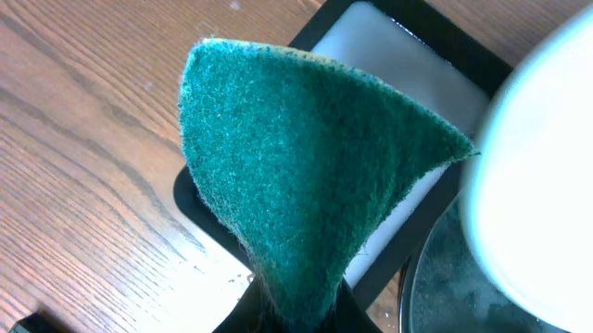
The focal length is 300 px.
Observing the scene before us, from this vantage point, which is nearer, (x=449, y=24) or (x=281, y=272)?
(x=281, y=272)

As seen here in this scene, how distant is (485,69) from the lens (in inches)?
10.59

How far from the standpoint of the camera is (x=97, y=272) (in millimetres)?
277

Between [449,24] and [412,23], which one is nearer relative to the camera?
[449,24]

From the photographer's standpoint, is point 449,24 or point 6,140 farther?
point 6,140

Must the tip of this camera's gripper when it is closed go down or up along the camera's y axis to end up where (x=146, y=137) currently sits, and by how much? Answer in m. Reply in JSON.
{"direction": "up", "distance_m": 0.062}

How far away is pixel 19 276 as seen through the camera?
0.906 feet

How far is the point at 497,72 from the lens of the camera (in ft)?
0.863

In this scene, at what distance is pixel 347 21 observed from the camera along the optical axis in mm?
294

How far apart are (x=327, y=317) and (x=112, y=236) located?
28.4cm

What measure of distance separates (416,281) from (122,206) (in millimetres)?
282

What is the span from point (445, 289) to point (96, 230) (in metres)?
0.329

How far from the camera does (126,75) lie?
0.955ft

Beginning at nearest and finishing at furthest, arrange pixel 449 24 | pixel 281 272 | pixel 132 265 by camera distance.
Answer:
pixel 281 272
pixel 449 24
pixel 132 265

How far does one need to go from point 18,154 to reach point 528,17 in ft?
1.694

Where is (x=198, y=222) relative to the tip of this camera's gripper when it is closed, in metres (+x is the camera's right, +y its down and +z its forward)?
(-0.080, 0.011, 0.147)

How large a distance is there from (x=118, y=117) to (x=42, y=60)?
0.314ft

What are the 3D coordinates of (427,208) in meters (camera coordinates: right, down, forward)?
(0.114, 0.037, 0.266)

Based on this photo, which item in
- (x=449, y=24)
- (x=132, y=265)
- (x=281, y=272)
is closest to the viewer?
(x=281, y=272)

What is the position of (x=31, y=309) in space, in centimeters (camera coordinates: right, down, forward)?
(-24.6, 13.1, 27.4)

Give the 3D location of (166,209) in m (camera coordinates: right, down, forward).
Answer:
(-0.125, 0.040, 0.282)

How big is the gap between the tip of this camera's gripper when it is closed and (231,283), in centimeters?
20.6

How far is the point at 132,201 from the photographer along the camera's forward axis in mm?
282

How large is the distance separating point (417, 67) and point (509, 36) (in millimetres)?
101

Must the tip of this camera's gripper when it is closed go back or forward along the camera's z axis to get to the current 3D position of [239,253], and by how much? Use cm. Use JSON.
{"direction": "forward", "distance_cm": 14.6}

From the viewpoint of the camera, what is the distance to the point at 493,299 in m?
0.275

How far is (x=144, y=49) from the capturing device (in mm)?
293
